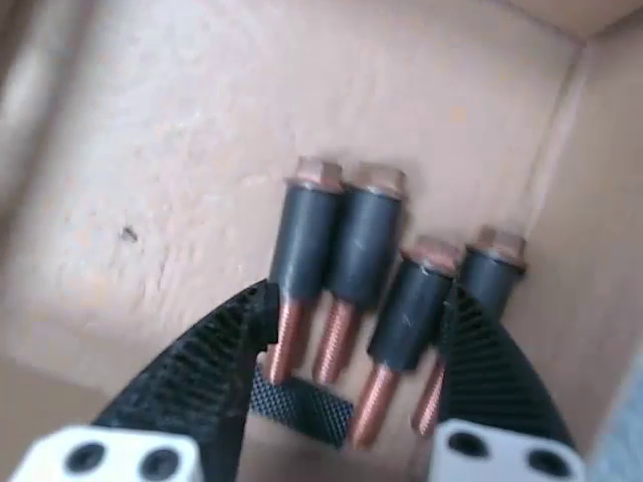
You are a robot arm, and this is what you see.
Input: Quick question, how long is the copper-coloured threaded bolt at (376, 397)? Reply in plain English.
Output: Roughly 3.1 cm.
